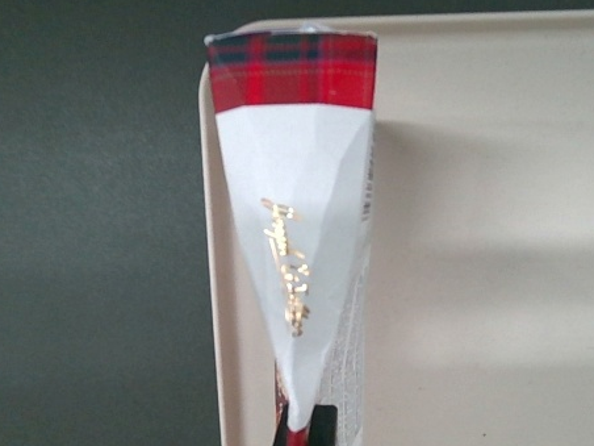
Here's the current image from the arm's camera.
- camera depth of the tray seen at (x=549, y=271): 23.9 cm.
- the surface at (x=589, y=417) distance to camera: 23.9 cm.
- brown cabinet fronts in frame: No.
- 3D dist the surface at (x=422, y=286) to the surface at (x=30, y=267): 19.6 cm.
